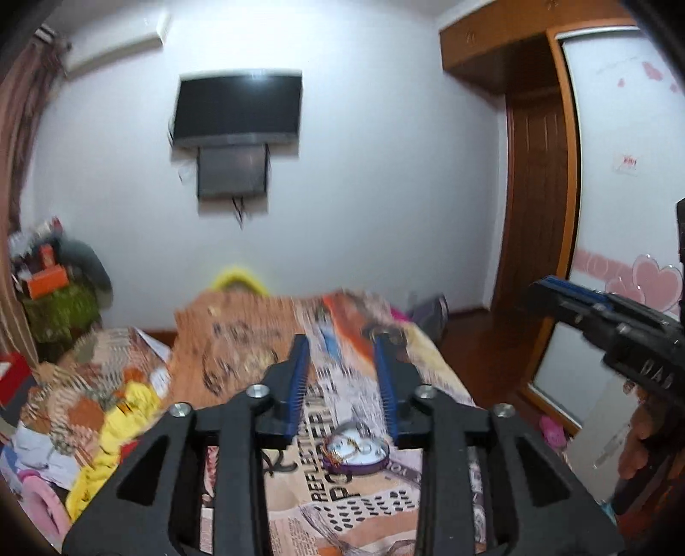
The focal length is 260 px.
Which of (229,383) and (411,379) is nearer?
(411,379)

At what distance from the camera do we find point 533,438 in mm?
50

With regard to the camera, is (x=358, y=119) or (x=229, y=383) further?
(x=358, y=119)

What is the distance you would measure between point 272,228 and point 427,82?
5.034ft

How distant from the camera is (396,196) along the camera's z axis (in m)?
1.66

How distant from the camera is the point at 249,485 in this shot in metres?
0.04

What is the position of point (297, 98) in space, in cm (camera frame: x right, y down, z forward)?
(-25.7, -100.0, 122.2)

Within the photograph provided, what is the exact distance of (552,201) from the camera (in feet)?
4.66

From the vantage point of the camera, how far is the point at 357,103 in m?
1.40

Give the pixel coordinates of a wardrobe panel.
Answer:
(621,214)

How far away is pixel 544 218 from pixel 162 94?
271.8 cm

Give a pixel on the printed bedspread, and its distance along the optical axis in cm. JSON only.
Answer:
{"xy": [257, 359], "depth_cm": 66.9}

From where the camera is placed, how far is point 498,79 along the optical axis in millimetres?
1308

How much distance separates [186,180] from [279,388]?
1.55m

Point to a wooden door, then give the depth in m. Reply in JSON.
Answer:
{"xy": [535, 205], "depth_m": 1.582}

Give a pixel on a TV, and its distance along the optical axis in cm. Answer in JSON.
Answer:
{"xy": [238, 109], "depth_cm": 114.1}

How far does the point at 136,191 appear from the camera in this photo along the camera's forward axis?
1.13 meters

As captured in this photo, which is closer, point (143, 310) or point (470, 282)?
point (143, 310)

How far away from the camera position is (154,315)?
136.1 cm

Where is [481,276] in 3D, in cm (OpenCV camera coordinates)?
(124.7, 1.2, 214.2)

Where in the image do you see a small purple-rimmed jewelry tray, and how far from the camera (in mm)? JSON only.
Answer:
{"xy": [358, 453], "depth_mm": 335}

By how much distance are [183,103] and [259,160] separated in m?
0.60
